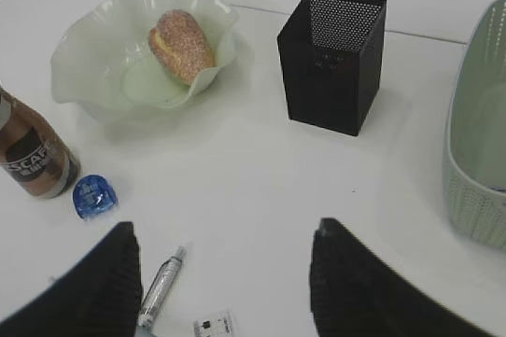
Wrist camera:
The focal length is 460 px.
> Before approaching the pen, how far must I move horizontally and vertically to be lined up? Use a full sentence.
The planar move that aligns the end effector with the pen is 5.3 cm left and 19.8 cm down.
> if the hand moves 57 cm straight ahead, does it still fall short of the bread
no
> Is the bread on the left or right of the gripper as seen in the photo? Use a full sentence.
To grasp the bread, the jaws have to slide left.
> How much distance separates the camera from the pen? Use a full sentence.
In camera coordinates, the pen has a depth of 37.8 cm.
